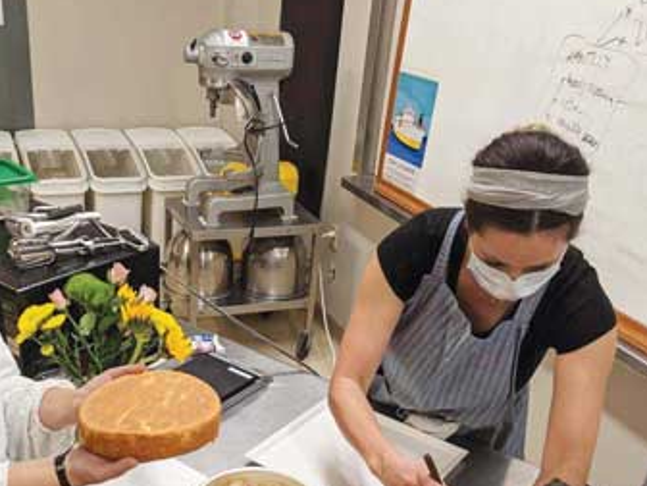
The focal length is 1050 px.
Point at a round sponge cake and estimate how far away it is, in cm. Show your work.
Position in the image: (149, 415)
Opposite edges: (79, 425), (220, 407)
Size in the image = √((220 - 79)² + (425 - 407)²) = 142 px
Real size ≈ 22.6 cm
Depth = focal length × real size / size in the image = 1050 × 22.6 / 142 = 167.1 cm
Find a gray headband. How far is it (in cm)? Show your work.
Position in the image: (528, 189)
Opposite edges: (468, 186), (588, 195)
Size in the image = √((588 - 468)² + (195 - 186)²) = 120 px
Real size ≈ 20.1 cm
Depth = focal length × real size / size in the image = 1050 × 20.1 / 120 = 175.9 cm
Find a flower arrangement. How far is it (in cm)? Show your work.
Position in the image: (101, 326)
Opposite edges: (20, 324), (181, 330)
Size in the image = √((181 - 20)² + (330 - 324)²) = 161 px
Real size ≈ 32.4 cm
Depth = focal length × real size / size in the image = 1050 × 32.4 / 161 = 211.3 cm
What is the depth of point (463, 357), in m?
2.065
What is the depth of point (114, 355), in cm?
212.2
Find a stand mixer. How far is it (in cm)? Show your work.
Position in the image: (262, 110)
Opposite edges: (243, 211), (245, 31)
Size in the image = √((245 - 243)² + (211 - 31)²) = 180 px
Real size ≈ 61.3 cm
Depth = focal length × real size / size in the image = 1050 × 61.3 / 180 = 357.6 cm
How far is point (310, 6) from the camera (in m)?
4.136
